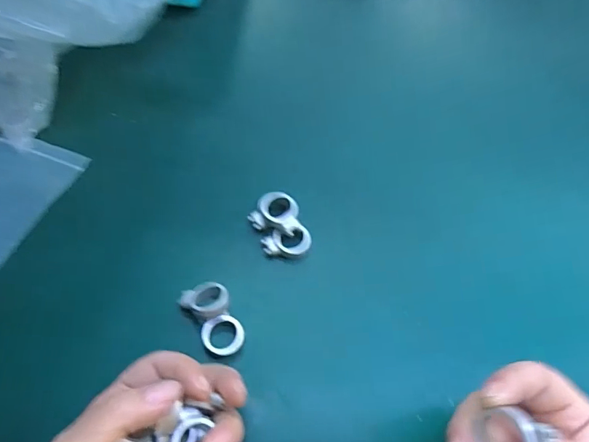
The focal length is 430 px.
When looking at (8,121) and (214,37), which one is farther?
(214,37)

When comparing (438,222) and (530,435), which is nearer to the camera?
(530,435)

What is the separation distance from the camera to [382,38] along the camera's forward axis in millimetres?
521

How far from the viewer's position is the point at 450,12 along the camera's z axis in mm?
518

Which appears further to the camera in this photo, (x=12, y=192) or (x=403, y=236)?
(x=403, y=236)

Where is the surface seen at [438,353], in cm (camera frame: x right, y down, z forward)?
(15.6, 14.4, 47.0)

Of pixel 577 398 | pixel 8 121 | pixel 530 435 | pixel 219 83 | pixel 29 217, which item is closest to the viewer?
pixel 530 435

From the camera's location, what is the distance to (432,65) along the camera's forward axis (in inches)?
20.00

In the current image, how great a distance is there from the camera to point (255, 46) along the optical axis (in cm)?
47.7

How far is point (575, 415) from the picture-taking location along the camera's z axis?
0.217 meters

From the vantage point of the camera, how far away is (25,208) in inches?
12.86

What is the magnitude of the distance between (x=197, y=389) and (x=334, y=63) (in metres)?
0.400

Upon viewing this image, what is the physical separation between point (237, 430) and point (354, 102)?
1.254 feet

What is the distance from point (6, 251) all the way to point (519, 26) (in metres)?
0.567

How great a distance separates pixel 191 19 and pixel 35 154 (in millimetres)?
210

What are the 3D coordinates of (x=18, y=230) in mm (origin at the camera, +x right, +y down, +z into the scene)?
(-200, 7, 314)

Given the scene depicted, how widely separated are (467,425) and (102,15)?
332 mm

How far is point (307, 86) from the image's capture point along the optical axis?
49.1 centimetres

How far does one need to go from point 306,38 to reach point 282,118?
99 millimetres

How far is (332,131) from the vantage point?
502 millimetres

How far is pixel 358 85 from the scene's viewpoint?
50.1 centimetres

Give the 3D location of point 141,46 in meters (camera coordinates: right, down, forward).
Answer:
(-0.145, -0.166, 0.410)

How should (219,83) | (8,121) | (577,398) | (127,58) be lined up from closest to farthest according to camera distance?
(577,398)
(8,121)
(127,58)
(219,83)
